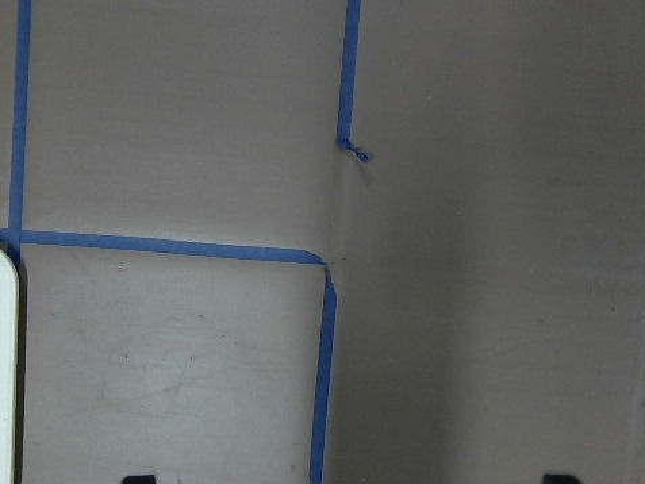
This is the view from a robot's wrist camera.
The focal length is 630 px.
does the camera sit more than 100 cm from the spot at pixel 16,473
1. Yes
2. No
2.
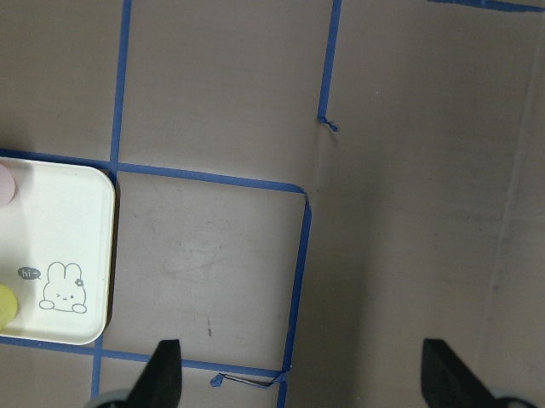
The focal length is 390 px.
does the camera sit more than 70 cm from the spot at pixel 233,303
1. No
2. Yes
1.
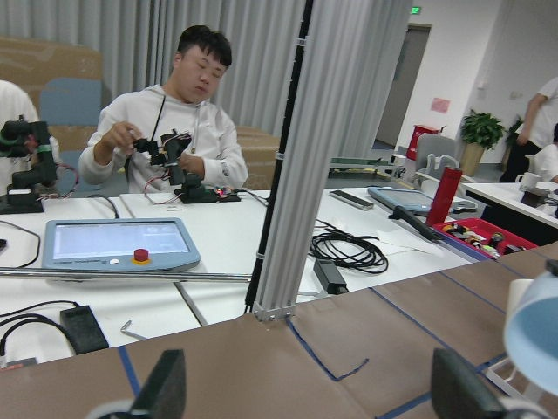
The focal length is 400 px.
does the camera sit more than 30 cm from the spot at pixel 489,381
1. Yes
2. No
1.
